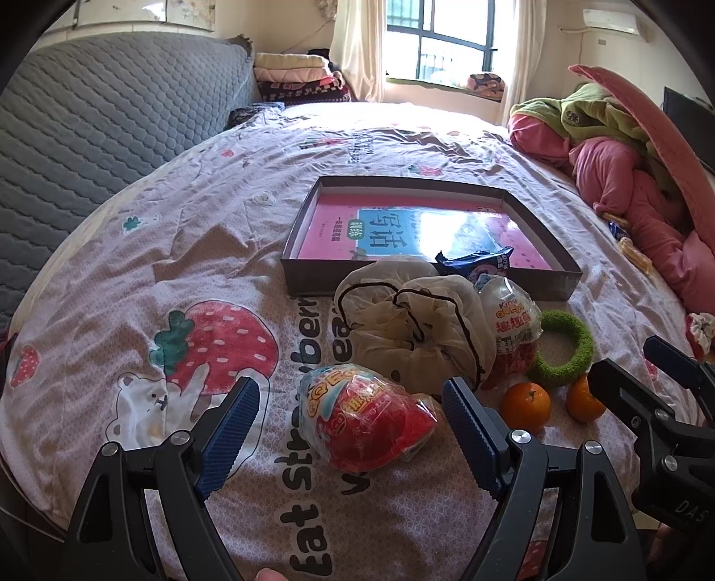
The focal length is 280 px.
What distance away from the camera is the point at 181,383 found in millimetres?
176

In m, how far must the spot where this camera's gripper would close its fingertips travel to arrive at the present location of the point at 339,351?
0.07

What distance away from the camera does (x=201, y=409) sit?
155 millimetres

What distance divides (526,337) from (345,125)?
836 millimetres

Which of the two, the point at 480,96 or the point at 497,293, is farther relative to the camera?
the point at 480,96

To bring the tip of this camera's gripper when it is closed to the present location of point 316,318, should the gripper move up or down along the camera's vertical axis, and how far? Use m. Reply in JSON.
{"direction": "up", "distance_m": 0.025}

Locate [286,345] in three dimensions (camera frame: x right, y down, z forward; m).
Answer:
(-0.048, 0.028, 0.195)

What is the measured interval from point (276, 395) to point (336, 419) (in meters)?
0.07

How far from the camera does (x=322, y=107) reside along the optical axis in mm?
1148

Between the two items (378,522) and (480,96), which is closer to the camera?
(378,522)

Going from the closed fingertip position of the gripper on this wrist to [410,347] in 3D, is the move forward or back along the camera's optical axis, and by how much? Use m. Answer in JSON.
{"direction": "forward", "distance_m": 0.038}

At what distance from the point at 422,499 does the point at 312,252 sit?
0.24 metres

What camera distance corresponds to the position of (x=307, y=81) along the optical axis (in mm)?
1368

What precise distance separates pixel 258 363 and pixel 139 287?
0.604 feet

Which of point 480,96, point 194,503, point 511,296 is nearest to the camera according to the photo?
point 194,503

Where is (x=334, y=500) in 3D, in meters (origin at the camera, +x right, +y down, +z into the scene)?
(-0.011, 0.107, 0.125)

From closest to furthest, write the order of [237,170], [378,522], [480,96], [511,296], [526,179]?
[378,522]
[511,296]
[237,170]
[526,179]
[480,96]

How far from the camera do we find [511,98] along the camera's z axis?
187.6cm

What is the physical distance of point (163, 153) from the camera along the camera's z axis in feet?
2.05

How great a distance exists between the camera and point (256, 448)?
14.4cm

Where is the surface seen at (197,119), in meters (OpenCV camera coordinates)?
(-0.614, -0.737, 0.770)

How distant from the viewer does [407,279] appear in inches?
7.46

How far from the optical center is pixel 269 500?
12.4 cm

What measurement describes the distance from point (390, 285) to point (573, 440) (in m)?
0.18

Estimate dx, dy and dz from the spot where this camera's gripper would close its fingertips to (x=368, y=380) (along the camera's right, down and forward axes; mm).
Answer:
(7, 1, 1)

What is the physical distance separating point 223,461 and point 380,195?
1.296 feet

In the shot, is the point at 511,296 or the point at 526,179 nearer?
the point at 511,296
